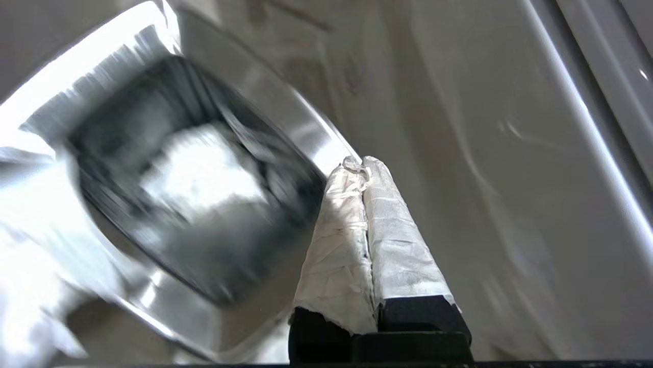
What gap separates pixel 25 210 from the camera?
0.185 meters

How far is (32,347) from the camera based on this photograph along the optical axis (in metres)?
0.192

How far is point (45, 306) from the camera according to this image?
0.645ft

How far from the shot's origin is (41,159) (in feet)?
0.683

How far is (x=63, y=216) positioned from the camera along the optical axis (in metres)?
0.186

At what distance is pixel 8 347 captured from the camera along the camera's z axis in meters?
0.185

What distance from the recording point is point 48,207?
0.607ft

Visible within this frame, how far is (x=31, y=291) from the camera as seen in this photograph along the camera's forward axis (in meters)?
0.196

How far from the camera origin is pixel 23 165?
0.205 metres
